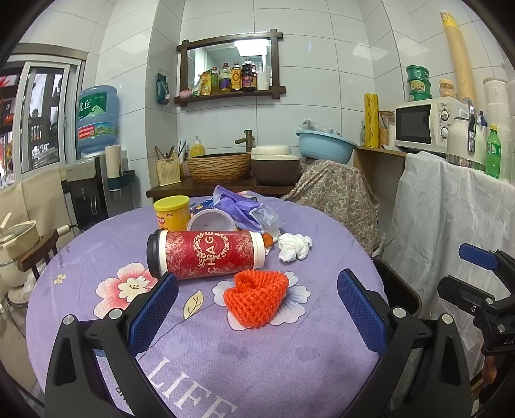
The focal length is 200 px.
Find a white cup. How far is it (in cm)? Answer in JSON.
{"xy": [210, 220], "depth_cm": 35.5}
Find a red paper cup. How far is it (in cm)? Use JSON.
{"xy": [206, 254], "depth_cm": 27.4}
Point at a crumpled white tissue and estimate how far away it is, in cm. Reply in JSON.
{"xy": [295, 246], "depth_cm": 34.5}
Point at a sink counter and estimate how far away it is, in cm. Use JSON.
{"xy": [218, 167], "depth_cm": 93.5}
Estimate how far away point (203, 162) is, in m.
0.929
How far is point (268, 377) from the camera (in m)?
0.151
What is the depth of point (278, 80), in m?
1.089
